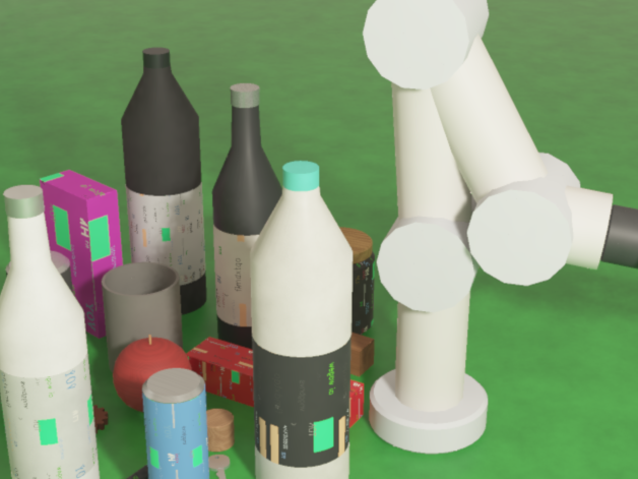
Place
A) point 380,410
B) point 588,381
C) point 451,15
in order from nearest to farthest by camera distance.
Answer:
point 451,15, point 380,410, point 588,381

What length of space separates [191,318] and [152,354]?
0.705 ft

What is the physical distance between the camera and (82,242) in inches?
50.07

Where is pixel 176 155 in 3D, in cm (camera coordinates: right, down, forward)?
(-16.0, -9.4, 128.1)

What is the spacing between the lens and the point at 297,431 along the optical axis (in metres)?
1.01

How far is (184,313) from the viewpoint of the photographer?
53.74 inches

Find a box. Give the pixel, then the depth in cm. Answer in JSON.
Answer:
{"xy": [83, 237], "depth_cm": 126.7}

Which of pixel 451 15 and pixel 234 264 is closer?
pixel 451 15

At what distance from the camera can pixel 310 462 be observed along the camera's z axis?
102.0cm

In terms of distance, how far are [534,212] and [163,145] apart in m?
0.48

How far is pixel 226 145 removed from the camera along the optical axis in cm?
189.6

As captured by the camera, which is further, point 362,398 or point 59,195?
point 59,195

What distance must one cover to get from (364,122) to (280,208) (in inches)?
42.39

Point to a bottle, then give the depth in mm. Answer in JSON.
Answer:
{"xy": [44, 373], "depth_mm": 952}

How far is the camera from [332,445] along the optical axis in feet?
3.36

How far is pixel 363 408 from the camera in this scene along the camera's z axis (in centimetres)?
116.6

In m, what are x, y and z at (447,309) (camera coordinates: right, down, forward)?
(0.121, 0.066, 1.067)

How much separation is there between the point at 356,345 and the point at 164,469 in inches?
12.47

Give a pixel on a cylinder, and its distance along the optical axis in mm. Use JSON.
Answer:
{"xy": [219, 429], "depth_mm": 1101}

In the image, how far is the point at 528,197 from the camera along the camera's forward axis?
37.97 inches
